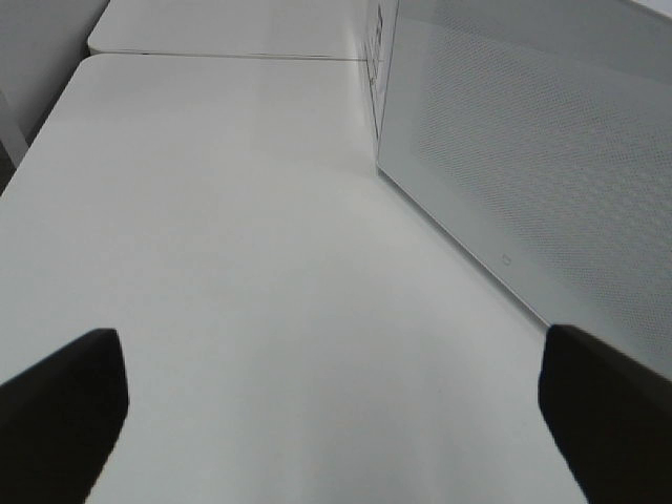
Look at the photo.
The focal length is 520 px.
Between point (247, 384) and point (172, 144), the lens is nearest to point (247, 384).
Point (171, 351) lies at a distance from point (558, 112) of about 0.312 m.
The distance separating point (656, 442) and point (248, 287) is roughly 0.367 m.
From the lens, point (656, 442) is about 0.083 m away.
Out of point (558, 112) and point (171, 351), closest to the camera is point (558, 112).
In the real scene, point (172, 144) and point (247, 384) are separated by 0.295 m, point to point.
The difference in camera distance, point (248, 287) minus point (501, 77), is 0.079 m.
